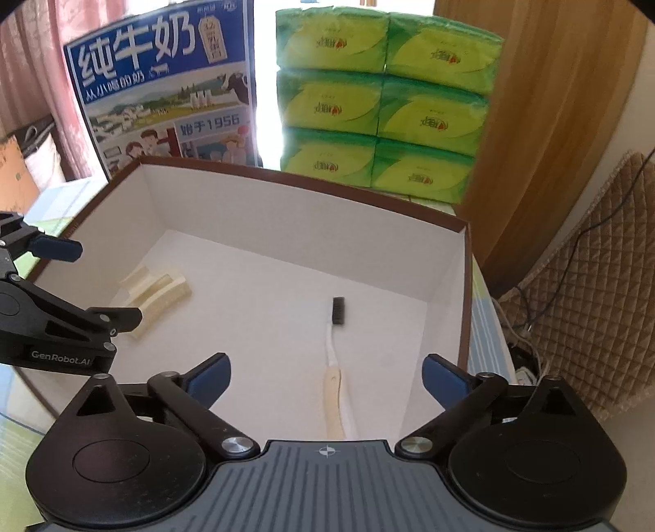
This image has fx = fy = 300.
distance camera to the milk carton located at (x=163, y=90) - 26.8 cm
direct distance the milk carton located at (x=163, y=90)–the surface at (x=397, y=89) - 27.6 cm
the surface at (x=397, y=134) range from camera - 34.7 cm
